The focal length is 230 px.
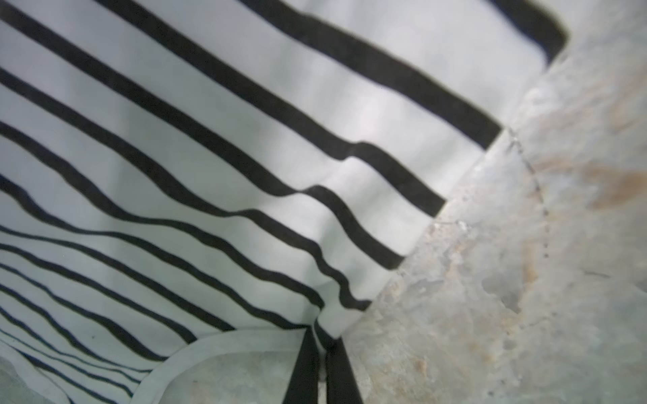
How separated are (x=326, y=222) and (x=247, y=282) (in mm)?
38

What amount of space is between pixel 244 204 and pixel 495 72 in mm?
72

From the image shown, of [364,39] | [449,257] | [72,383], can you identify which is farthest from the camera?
[72,383]

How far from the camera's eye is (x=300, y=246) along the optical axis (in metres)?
0.07

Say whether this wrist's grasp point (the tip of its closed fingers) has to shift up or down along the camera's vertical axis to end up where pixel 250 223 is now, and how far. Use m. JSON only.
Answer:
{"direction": "up", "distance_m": 0.046}

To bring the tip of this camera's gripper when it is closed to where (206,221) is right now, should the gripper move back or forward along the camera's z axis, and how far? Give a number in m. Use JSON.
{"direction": "back", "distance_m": 0.018}

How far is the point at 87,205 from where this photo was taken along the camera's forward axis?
0.08m

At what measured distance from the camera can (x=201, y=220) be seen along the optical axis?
7.7 centimetres

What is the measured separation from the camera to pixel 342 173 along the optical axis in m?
0.06

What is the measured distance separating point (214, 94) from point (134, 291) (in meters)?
0.09

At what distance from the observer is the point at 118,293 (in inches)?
3.80

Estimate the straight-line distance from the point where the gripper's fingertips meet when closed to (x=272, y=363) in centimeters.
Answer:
3.1

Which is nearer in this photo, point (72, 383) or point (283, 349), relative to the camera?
point (283, 349)

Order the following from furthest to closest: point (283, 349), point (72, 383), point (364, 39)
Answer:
point (72, 383) > point (283, 349) > point (364, 39)

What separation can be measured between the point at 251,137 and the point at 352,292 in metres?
0.06

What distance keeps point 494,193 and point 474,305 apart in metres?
0.04

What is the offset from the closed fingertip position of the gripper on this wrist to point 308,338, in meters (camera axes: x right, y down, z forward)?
(-0.003, -0.005, -0.009)

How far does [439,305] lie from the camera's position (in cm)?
8.2

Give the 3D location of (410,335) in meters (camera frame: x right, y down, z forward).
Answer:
(0.036, 0.048, 0.089)

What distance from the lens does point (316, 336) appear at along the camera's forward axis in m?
0.09

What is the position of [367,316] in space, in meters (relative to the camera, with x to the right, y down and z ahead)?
(0.019, 0.040, 0.089)

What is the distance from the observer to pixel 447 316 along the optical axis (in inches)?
3.29

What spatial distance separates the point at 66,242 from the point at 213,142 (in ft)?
0.26

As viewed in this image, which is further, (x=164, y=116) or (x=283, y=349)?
(x=283, y=349)

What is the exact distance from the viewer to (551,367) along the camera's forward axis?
3.39 inches

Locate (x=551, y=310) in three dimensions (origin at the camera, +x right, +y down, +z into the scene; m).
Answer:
(0.079, 0.033, 0.077)
